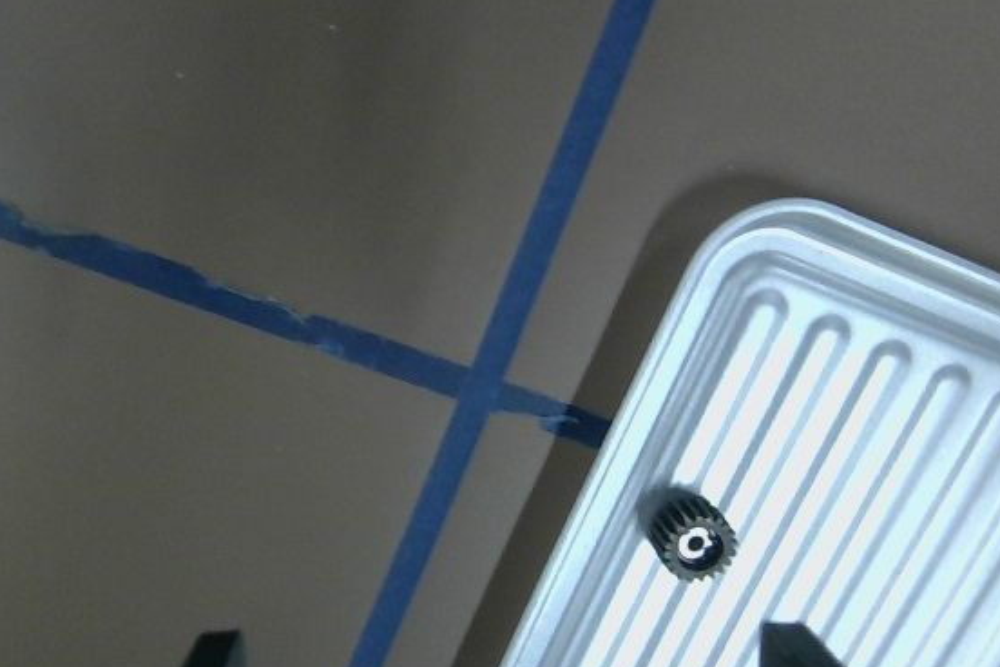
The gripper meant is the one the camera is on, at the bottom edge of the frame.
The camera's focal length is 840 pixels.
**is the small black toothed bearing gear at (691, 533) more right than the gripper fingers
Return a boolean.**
True

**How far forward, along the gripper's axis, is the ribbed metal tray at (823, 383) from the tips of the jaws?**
7.8 cm

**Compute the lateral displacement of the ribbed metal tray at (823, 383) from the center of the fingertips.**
9.5 cm to the right

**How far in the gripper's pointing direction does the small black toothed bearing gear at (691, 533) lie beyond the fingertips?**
7.1 cm

